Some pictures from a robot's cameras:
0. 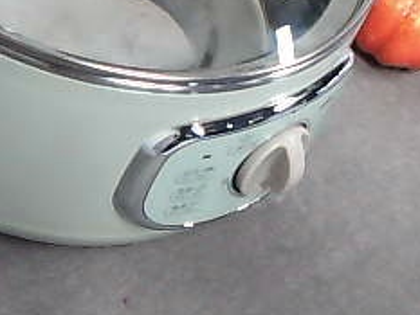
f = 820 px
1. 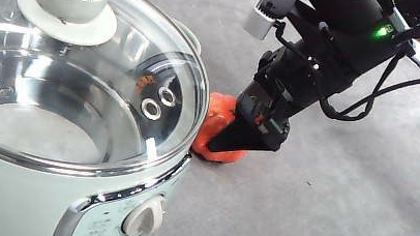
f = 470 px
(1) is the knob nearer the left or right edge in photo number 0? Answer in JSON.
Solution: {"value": "right"}
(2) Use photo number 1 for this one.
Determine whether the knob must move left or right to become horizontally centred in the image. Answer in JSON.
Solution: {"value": "right"}
